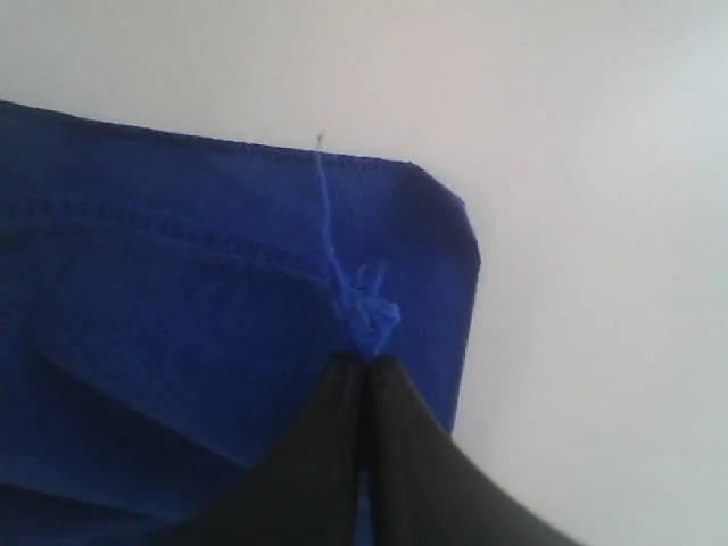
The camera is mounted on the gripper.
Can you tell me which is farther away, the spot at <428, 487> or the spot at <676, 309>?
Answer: spot at <676, 309>
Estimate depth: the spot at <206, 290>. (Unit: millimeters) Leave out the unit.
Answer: 215
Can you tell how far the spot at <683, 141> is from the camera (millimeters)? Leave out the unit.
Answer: 238
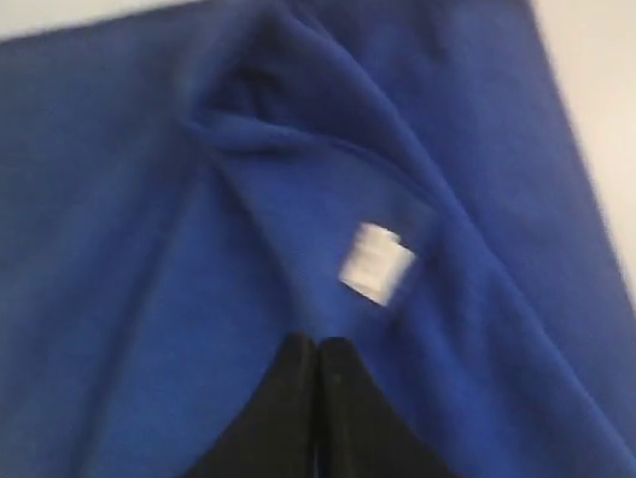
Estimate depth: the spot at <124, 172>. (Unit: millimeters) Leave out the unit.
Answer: 256
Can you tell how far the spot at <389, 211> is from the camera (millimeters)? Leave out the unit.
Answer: 244
